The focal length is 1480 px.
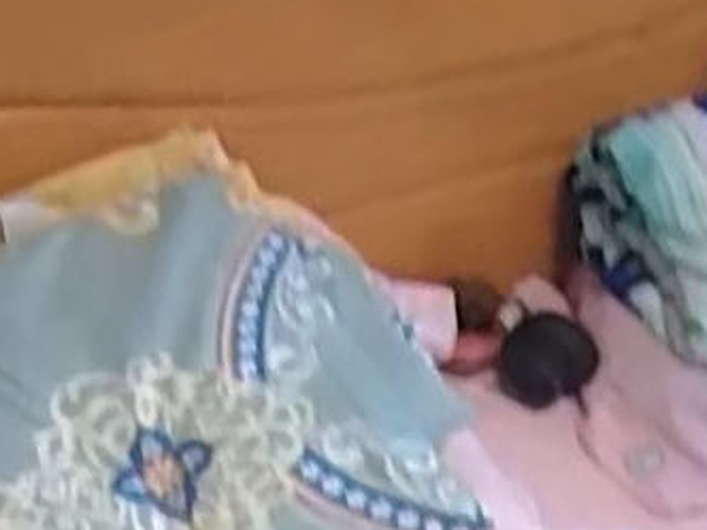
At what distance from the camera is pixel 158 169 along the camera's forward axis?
129.0cm

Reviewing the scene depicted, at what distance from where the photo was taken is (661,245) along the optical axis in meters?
1.459

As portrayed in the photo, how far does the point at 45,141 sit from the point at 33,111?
66 millimetres

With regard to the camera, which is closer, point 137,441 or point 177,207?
point 137,441

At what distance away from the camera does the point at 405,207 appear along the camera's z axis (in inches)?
60.39

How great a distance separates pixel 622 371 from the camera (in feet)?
4.642

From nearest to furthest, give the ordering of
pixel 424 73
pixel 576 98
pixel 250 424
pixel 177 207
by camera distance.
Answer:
pixel 250 424 < pixel 177 207 < pixel 424 73 < pixel 576 98

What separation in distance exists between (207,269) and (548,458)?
42.3 centimetres

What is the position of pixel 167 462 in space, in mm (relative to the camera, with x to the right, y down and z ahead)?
(-133, 141, 1050)

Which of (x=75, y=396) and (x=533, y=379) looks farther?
(x=533, y=379)

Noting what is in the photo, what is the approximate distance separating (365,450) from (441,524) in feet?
0.247

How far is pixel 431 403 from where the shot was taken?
1.132 metres

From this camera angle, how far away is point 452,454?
1.131 m

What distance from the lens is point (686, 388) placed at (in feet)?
4.581

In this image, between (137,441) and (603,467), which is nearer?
(137,441)

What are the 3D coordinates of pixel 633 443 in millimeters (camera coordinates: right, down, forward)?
(261, 167, 1404)

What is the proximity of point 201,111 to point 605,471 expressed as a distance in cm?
50.5

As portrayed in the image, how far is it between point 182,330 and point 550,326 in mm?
409

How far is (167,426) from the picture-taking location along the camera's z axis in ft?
3.494

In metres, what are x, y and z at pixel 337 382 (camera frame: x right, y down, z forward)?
(-0.012, 0.088, 1.108)

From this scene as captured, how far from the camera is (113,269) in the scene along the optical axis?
1.137 meters

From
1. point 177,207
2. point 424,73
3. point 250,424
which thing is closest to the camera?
point 250,424

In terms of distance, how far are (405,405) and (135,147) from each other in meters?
0.354
